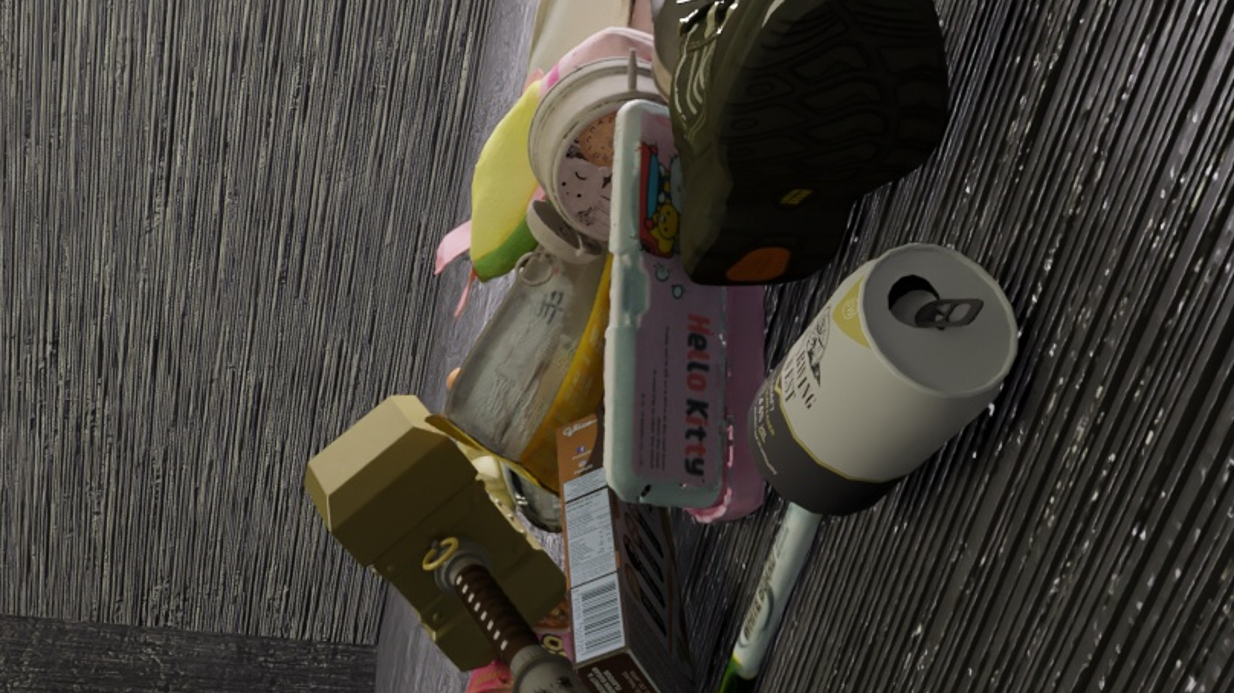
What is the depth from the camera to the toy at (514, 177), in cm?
94.1
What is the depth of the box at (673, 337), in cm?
71.9
